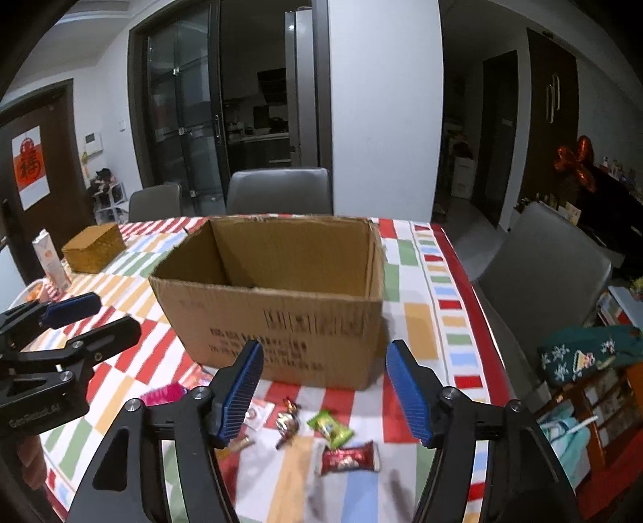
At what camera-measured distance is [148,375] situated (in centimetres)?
27.5

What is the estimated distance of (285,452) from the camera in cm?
21.2

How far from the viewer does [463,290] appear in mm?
408

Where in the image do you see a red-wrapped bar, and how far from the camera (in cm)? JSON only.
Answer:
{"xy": [349, 459], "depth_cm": 19.1}

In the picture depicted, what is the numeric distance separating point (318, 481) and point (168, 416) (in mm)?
206

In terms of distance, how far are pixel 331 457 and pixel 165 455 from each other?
0.196 metres

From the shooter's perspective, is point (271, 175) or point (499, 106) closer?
point (271, 175)

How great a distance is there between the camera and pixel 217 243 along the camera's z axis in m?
0.341

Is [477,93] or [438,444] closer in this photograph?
[438,444]

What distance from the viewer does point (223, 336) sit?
23.5cm

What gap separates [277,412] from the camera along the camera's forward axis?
0.252 metres

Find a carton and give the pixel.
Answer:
[50,261]

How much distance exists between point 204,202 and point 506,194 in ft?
9.567

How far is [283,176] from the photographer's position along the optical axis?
769 millimetres

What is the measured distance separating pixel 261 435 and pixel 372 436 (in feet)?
0.399

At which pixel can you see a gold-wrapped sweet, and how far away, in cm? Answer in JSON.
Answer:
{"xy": [287, 422], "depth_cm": 22.8}

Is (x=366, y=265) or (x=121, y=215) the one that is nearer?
(x=366, y=265)

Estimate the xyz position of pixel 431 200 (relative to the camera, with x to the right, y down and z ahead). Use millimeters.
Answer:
(626, -449, 1321)

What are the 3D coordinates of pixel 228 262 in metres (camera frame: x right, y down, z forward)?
(-0.150, -0.023, 0.361)

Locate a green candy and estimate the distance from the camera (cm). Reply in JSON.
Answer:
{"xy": [330, 427], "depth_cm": 22.4}

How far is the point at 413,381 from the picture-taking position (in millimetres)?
80
